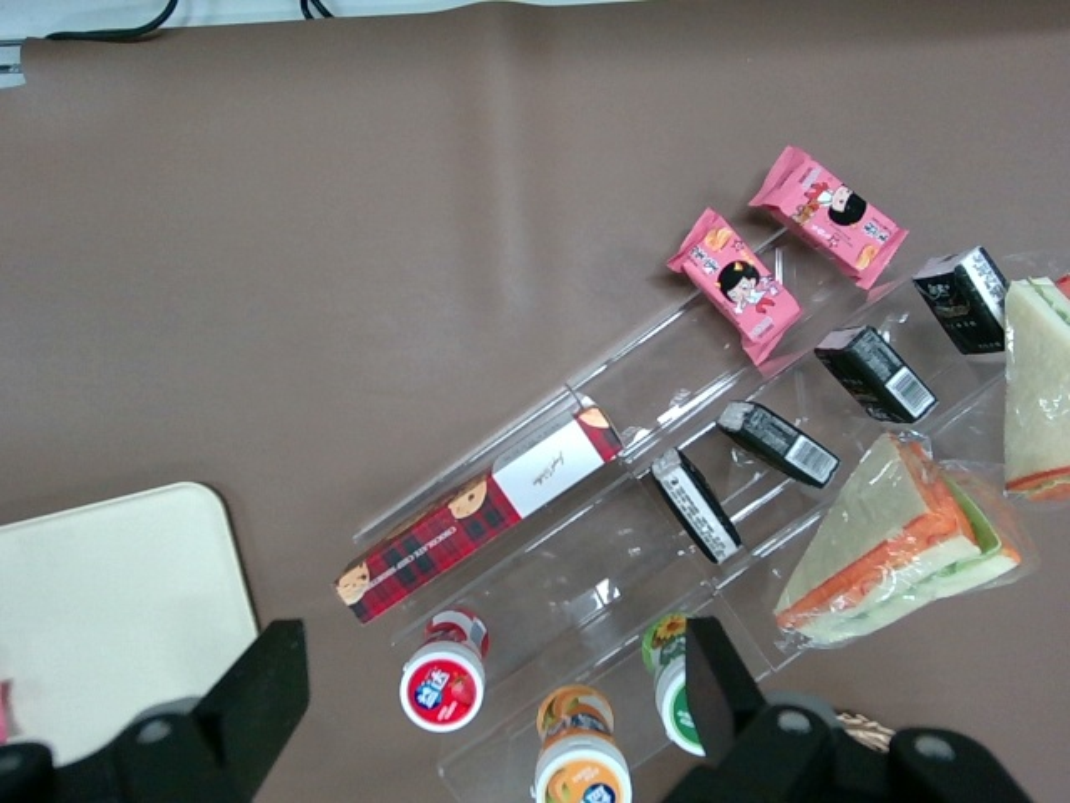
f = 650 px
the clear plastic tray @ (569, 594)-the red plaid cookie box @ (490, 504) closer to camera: the red plaid cookie box
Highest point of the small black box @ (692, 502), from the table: 14.4 cm
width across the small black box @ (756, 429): 3.0 cm
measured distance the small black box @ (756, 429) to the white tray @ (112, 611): 58.1 cm
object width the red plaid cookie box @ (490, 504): 4.4 cm
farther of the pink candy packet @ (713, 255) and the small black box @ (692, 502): the pink candy packet
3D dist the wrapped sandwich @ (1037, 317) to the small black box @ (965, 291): 4.8 cm
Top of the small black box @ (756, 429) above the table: 14.5 cm
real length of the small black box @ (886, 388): 8.2 cm
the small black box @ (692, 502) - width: 3.0 cm
